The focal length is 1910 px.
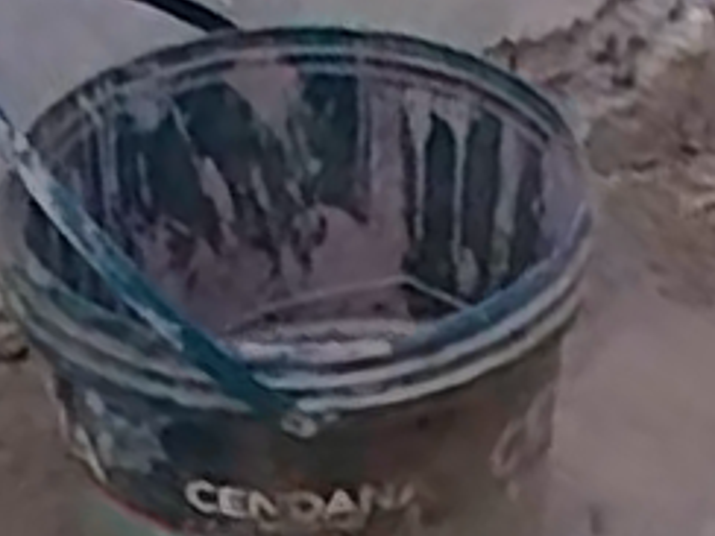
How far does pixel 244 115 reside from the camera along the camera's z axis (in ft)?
3.86

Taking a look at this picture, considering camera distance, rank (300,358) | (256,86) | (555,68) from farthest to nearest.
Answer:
(555,68) > (256,86) > (300,358)

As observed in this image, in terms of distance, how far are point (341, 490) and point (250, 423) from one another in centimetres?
5.8

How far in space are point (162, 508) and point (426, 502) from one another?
0.14 meters

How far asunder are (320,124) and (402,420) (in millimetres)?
307

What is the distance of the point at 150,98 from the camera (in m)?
1.13

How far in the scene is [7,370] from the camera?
1401 millimetres

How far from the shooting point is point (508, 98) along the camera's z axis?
3.578 feet

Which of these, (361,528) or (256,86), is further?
(256,86)

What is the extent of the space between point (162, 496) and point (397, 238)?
0.29 meters

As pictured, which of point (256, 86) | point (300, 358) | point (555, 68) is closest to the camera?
point (300, 358)

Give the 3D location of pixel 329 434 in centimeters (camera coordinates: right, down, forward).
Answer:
(-1.3, 7.9, 89.8)

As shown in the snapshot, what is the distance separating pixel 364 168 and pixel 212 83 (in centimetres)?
10.7

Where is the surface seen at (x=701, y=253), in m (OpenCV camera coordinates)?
(0.298, -0.012, 1.678)

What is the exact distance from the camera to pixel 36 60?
1.17 metres

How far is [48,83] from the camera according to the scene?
1.19 metres

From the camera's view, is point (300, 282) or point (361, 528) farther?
point (300, 282)

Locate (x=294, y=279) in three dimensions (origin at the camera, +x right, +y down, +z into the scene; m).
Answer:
(-0.040, 0.008, 1.225)

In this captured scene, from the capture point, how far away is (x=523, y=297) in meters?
0.92

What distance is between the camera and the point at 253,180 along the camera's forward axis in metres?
1.20

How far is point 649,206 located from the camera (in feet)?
5.47

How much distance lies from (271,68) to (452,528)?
1.052ft

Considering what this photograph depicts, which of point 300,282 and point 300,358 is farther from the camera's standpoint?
point 300,282
